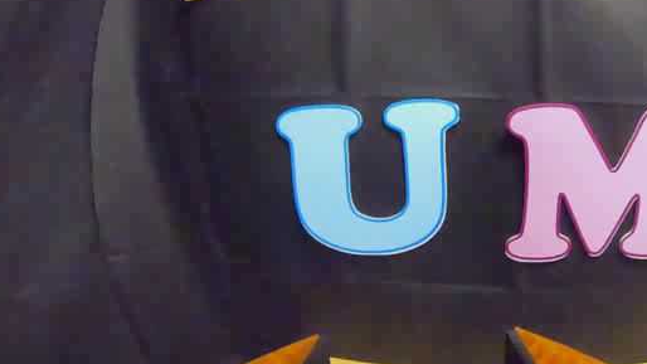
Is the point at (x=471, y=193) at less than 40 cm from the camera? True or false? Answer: False
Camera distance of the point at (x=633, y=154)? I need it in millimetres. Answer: 458 mm
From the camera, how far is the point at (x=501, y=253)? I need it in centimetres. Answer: 59.9 cm
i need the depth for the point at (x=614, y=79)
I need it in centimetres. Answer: 45.3 cm
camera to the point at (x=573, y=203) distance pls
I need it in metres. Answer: 0.516 m
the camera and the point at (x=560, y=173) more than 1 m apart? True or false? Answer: False
